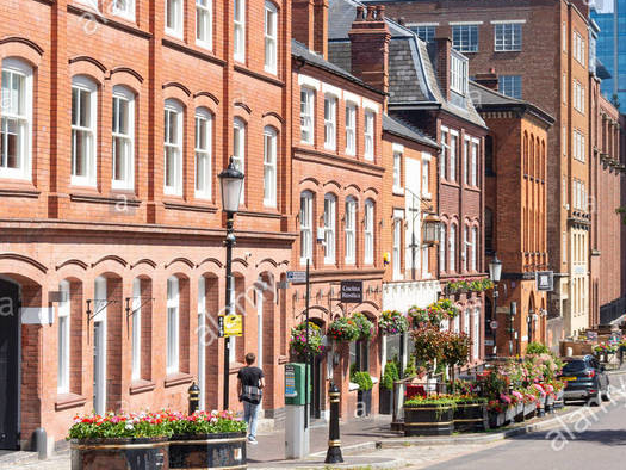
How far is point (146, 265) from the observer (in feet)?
88.1

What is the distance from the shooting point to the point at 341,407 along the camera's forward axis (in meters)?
39.1

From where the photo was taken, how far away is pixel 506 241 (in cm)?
6503

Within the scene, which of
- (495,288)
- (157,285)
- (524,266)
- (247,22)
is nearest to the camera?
(157,285)

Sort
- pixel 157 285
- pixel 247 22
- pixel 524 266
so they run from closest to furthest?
pixel 157 285
pixel 247 22
pixel 524 266

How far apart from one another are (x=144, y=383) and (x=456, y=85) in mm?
33208

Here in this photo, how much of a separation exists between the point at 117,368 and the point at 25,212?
14.4ft

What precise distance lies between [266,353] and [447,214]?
1943 centimetres

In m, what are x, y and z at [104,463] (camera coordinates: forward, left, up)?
(16.53, 2.60, -2.84)

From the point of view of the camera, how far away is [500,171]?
6424 cm

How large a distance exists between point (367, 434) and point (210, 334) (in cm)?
541

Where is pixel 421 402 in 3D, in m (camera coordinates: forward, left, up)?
(31.75, -2.59, -4.00)

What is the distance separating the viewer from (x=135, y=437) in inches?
647

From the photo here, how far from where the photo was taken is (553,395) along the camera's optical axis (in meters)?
40.8

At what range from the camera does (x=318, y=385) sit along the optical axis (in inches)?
1499

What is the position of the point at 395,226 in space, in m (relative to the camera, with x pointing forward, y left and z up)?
(45.04, -2.78, 0.30)

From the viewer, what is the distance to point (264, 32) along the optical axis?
3360 cm

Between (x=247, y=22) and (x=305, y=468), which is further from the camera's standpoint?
(x=247, y=22)

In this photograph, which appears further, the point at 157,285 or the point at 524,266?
the point at 524,266

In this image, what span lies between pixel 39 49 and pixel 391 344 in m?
23.3

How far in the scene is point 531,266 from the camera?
222 feet

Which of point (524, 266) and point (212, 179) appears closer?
point (212, 179)

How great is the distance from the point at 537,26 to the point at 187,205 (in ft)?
175
